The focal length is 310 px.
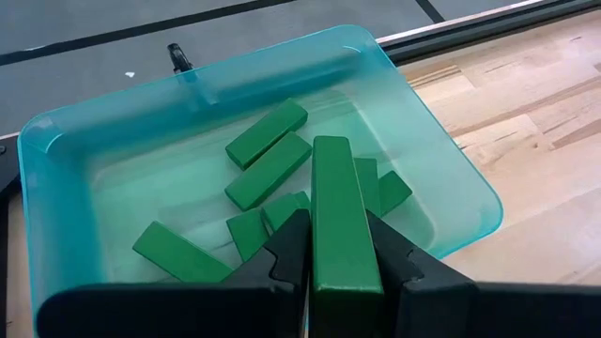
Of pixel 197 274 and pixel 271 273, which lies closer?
pixel 271 273

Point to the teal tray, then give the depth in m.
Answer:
[56,202], 0.199 m

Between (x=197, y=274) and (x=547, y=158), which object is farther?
(x=547, y=158)

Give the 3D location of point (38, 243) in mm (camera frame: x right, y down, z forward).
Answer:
(-153, 42, 174)

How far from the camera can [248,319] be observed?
36 millimetres

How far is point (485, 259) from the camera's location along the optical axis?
0.755 ft

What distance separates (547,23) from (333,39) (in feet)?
0.963

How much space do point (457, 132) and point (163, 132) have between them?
261 millimetres

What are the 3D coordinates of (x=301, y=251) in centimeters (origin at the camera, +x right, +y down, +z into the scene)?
(0.0, 1.9, 7.3)

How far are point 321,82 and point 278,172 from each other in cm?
9.8

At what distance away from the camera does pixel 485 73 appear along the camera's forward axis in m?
0.316

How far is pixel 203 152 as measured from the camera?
255 millimetres

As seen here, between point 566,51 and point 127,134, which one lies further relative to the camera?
point 566,51

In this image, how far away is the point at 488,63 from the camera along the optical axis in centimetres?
32.3

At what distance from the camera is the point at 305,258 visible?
0.070 metres

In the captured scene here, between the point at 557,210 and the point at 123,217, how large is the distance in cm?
34.8

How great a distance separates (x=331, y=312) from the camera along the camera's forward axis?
6.1 cm

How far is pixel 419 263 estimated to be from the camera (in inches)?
2.65
